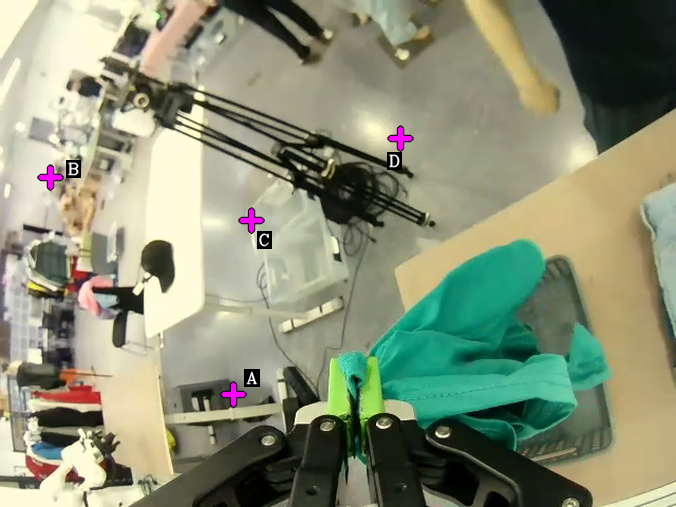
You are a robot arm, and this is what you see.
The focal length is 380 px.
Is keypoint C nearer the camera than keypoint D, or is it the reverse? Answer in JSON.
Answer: {"answer": "keypoint D"}
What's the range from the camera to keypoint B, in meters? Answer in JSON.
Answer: {"answer_m": 5.05}
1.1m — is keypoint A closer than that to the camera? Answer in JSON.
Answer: {"answer": false}
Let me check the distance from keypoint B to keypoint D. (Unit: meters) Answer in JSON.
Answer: {"answer_m": 6.00}
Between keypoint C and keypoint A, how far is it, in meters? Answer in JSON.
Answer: {"answer_m": 1.23}
